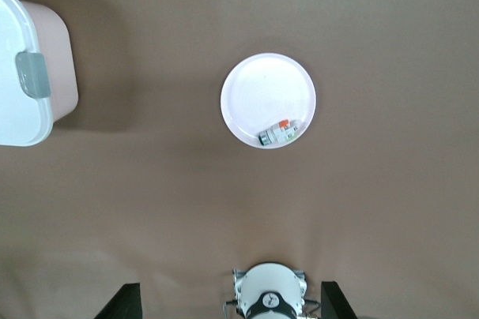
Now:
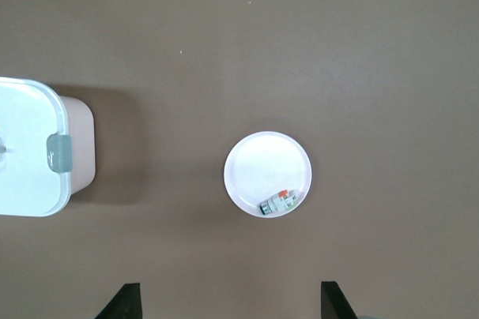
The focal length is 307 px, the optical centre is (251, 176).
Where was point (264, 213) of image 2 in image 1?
[263, 144]
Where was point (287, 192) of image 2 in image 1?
[288, 122]
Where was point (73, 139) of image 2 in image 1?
[47, 57]
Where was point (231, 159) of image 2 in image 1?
[229, 84]
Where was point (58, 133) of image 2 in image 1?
[27, 50]
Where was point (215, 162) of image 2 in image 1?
[211, 87]
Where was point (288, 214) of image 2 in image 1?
[288, 145]
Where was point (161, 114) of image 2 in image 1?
[148, 28]
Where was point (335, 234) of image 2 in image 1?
[335, 166]
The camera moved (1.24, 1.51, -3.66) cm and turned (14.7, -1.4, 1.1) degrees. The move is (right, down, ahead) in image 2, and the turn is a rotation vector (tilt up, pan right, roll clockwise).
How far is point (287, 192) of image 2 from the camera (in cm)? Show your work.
Same point in image 1: (288, 122)
Lens distortion: small
Without the rotation = (288, 122) rotated by (-14.7, 1.4, -1.1) degrees = (295, 201)
Parallax in y = 201 - 192 = 9 px, too small to triangulate
Depth ~ 66.0 cm
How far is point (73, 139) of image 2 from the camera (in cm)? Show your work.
Same point in image 1: (47, 57)
Lens distortion: small
Without the rotation = (47, 57) rotated by (-14.7, 1.4, -1.1) degrees = (68, 146)
Parallax in y = 146 - 139 = 7 px, too small to triangulate
Depth ~ 56.4 cm
